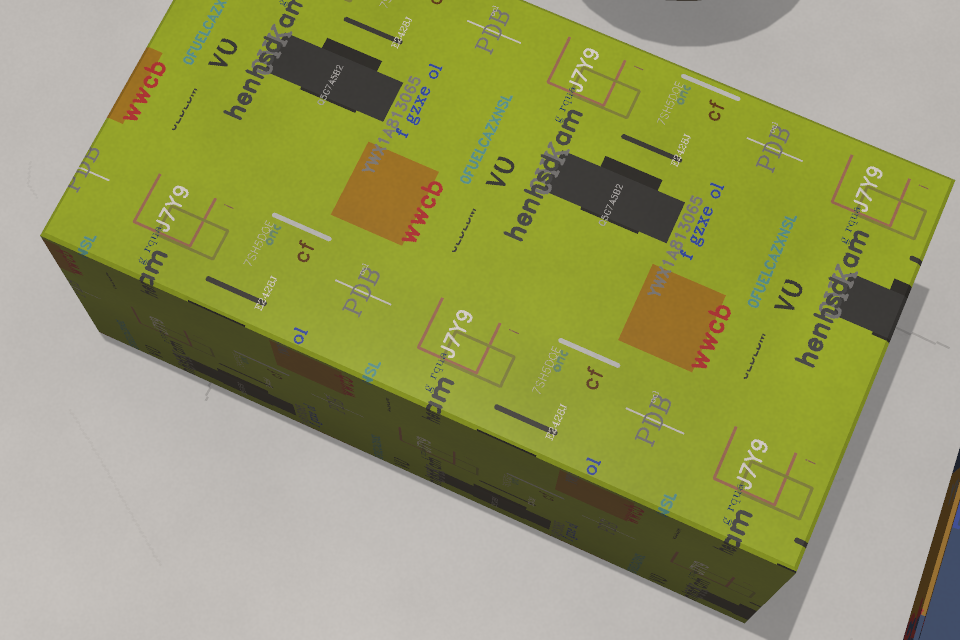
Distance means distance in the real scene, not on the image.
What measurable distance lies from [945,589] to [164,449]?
0.571 ft

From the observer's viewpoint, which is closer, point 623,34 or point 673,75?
point 673,75

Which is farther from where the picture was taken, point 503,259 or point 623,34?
point 623,34

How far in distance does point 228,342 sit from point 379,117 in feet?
0.18

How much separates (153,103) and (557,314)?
0.09 m

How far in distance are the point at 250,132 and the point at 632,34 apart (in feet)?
0.39

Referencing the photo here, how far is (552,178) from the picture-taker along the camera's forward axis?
366 millimetres

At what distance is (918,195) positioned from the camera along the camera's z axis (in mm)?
366

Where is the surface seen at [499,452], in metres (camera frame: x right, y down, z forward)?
(0.004, 0.026, 0.359)

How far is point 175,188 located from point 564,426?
90 mm

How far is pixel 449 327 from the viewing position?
1.169 ft

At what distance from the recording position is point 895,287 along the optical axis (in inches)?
14.18

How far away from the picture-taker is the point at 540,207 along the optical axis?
1.195 feet

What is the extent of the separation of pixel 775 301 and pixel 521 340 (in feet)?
0.16

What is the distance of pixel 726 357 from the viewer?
355 mm

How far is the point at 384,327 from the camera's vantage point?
0.36m

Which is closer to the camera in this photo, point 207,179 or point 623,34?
point 207,179

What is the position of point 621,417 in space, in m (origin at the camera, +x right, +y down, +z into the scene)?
(0.027, 0.019, 0.351)

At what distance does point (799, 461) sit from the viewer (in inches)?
13.75

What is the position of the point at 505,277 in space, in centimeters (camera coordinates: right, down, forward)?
(0.5, -0.8, 36.0)

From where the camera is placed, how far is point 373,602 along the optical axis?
40.5 centimetres
